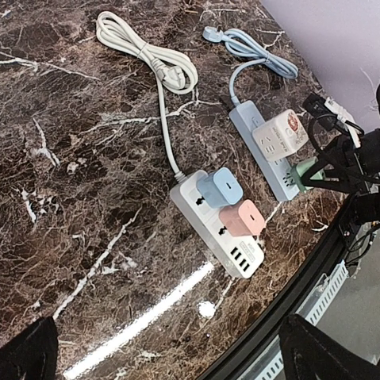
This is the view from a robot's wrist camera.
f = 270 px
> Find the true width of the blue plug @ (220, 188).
I'd say 4.6 cm.
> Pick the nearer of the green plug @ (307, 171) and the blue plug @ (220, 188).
The blue plug.
